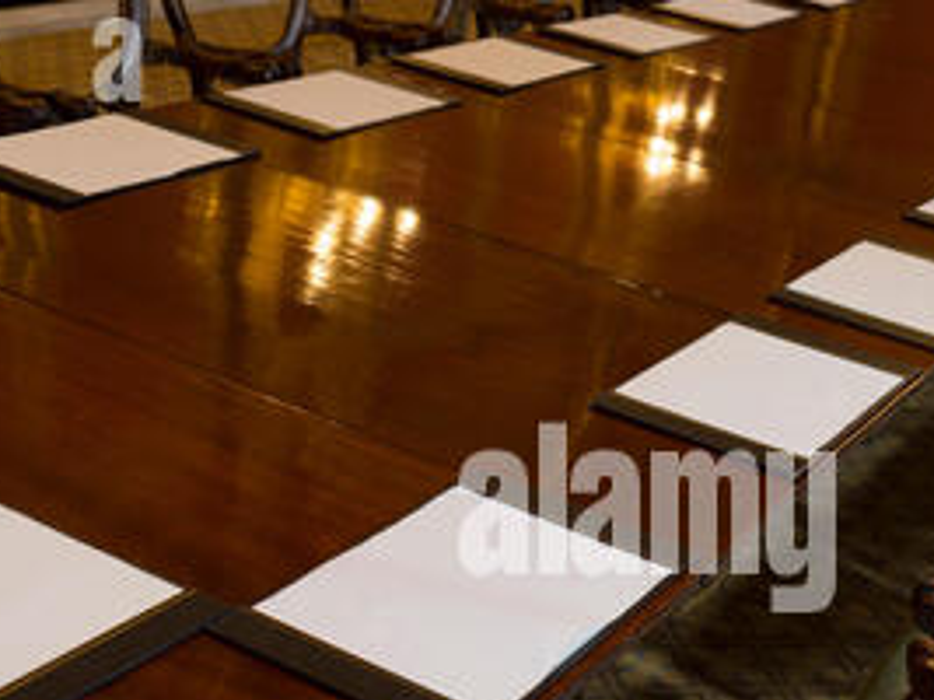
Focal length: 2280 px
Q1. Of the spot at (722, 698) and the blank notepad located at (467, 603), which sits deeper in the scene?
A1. That's the spot at (722, 698).

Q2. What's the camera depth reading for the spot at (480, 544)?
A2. Approximately 2.35 meters.

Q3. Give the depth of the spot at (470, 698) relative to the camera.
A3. Approximately 2.15 meters.

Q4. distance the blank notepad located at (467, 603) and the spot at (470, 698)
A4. The distance is about 0.15 meters.

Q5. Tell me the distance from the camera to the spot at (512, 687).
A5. Roughly 2.16 meters.

